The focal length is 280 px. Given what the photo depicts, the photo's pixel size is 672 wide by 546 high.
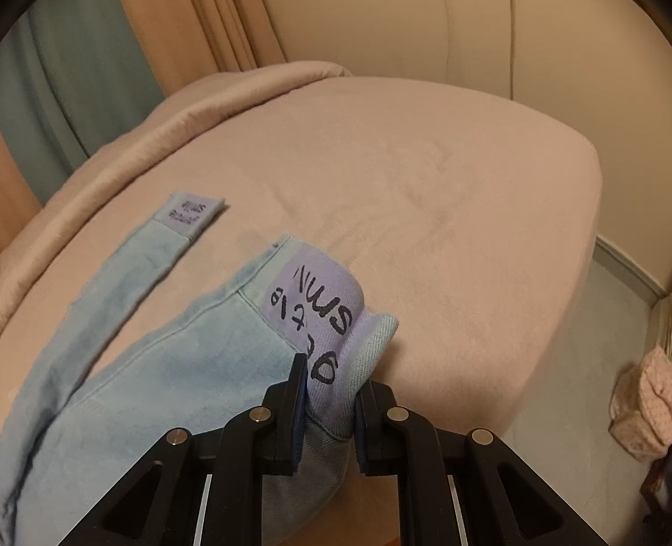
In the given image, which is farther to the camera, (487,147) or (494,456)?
(487,147)

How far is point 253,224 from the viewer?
21.2 cm

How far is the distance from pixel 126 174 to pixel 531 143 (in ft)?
2.241

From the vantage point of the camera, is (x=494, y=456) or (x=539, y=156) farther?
(x=539, y=156)

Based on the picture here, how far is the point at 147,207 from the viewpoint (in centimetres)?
32.2

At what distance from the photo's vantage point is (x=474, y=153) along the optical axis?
219 mm

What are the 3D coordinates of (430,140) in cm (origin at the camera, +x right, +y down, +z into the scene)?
(9.4, -13.4, 24.7)

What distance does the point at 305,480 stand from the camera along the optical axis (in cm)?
8.8

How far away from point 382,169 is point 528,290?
151 millimetres

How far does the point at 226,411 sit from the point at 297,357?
47mm

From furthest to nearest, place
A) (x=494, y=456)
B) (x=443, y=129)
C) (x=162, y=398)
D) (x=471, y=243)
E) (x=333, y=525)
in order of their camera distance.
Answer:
(x=443, y=129), (x=471, y=243), (x=162, y=398), (x=333, y=525), (x=494, y=456)

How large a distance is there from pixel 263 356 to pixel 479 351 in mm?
103

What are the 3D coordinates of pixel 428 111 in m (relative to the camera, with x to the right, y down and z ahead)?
(0.118, -0.209, 0.303)

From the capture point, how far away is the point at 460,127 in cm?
26.0

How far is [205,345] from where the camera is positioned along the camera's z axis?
13.9cm

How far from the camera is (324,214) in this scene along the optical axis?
198 mm

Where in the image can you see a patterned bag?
(650, 410)

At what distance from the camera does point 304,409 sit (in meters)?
0.096
